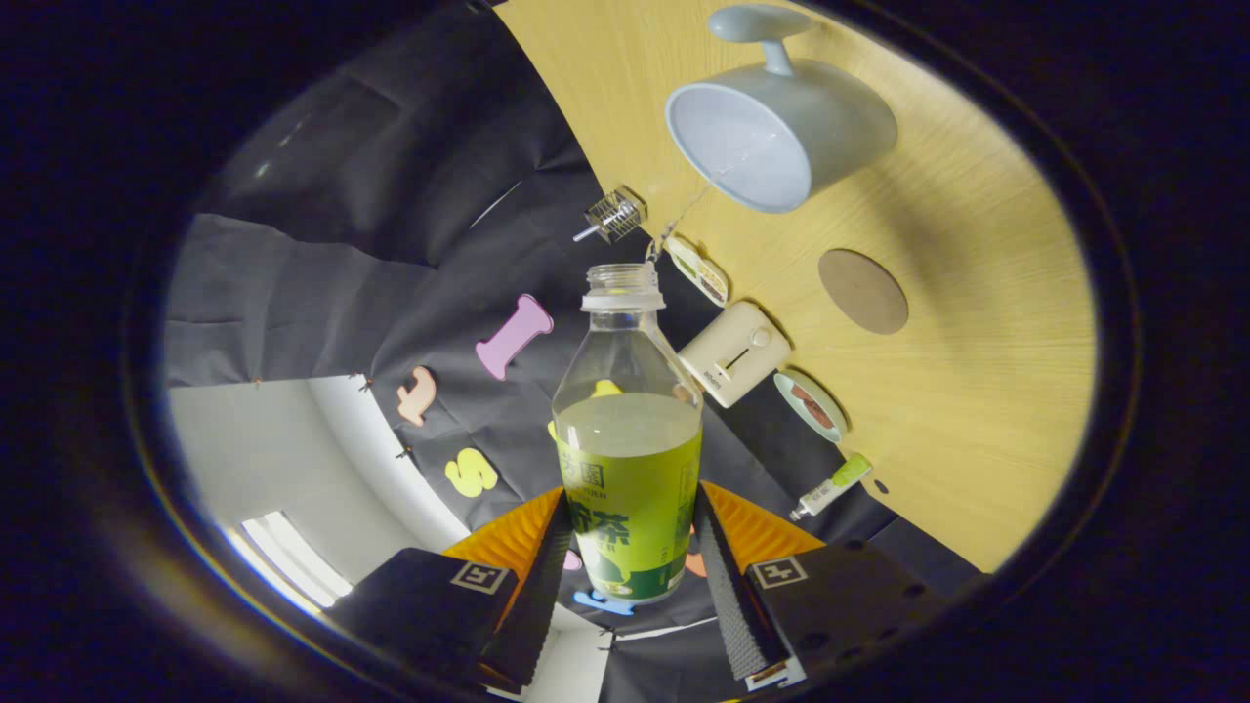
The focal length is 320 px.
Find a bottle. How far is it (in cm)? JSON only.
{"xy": [627, 403], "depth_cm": 10.7}
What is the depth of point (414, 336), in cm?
101.6
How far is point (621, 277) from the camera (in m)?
0.114
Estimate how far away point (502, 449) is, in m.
0.985
